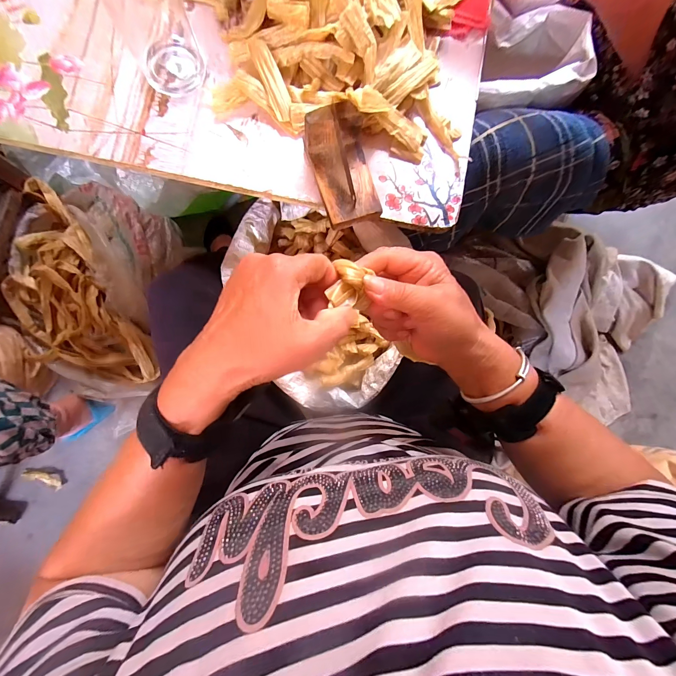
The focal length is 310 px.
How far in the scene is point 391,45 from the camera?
1.154ft

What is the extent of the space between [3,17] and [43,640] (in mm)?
596

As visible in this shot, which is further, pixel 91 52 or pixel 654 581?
pixel 91 52

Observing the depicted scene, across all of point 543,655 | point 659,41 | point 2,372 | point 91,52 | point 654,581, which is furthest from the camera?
point 2,372

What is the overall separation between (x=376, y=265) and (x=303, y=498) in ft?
0.56

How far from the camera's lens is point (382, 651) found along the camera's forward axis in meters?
0.13

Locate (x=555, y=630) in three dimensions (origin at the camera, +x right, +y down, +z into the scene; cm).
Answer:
(9.5, 12.8, 13.6)

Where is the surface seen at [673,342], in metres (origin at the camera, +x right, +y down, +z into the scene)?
(0.912, 0.013, 0.839)

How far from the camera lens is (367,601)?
0.483 ft

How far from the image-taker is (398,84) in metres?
0.36

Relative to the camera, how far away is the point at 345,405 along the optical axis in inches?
15.51

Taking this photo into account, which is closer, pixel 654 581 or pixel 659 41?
pixel 654 581

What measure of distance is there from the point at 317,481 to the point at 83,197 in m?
0.82

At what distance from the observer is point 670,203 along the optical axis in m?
0.85

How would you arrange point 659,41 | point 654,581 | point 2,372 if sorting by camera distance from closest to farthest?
1. point 654,581
2. point 659,41
3. point 2,372

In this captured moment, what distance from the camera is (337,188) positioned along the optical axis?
1.138 feet

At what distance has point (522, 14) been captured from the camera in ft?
1.77

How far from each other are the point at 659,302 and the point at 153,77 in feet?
3.66

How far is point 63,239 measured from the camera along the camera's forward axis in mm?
625

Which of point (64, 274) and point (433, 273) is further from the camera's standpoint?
point (64, 274)

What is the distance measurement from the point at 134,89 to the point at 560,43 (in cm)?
66.9

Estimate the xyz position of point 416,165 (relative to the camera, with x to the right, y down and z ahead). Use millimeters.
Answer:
(95, -210, 377)

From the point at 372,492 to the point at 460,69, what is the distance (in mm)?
504
